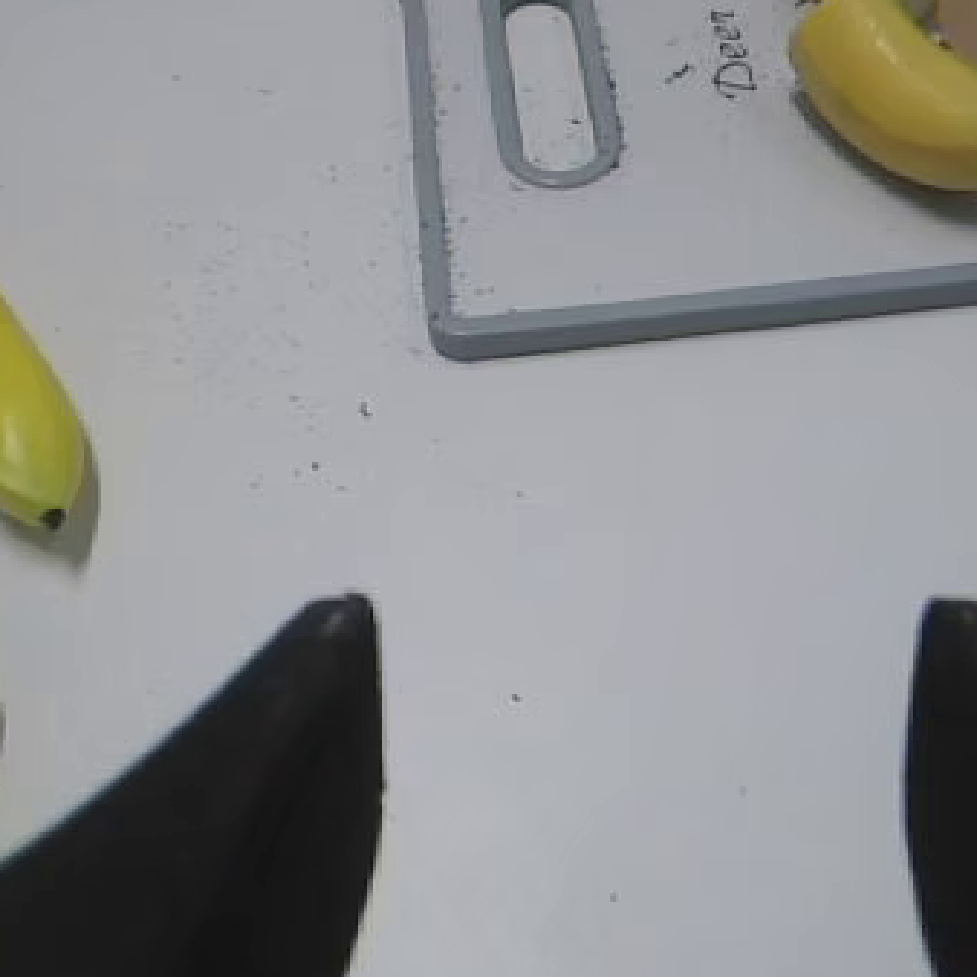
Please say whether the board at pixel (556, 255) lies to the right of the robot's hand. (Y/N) N
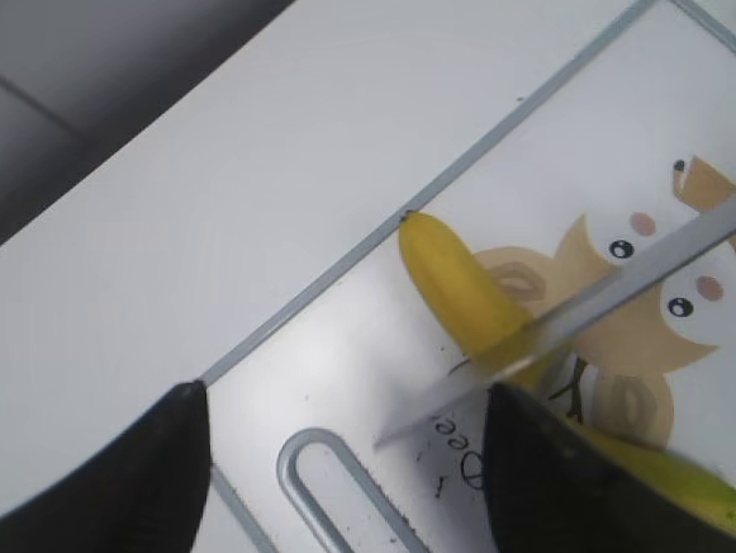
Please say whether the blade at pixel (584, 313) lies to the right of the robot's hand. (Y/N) Y
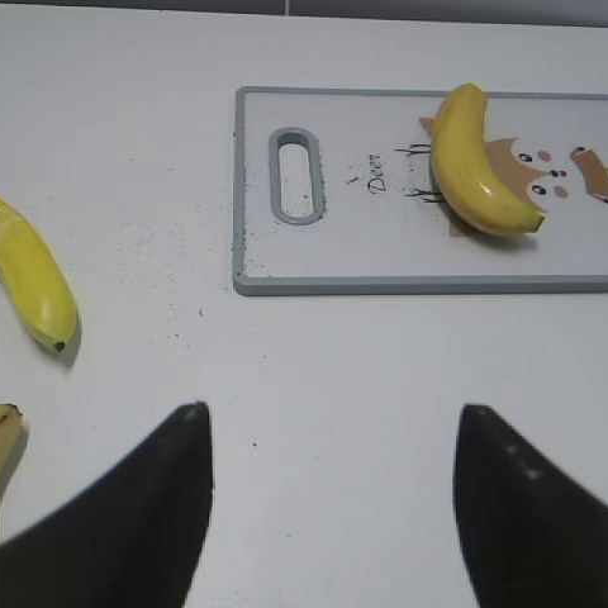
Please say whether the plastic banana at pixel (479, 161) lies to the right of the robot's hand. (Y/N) Y
